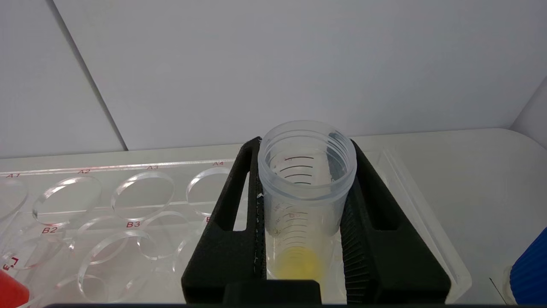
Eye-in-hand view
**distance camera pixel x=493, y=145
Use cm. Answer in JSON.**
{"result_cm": 27.2}

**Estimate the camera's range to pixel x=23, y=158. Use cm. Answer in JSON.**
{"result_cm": 26.4}

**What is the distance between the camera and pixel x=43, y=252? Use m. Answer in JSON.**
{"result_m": 0.191}

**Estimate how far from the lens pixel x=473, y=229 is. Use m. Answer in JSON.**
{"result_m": 0.201}

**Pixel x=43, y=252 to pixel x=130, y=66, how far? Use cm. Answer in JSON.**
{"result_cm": 14.6}

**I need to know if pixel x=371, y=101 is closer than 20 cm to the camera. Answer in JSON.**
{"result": false}

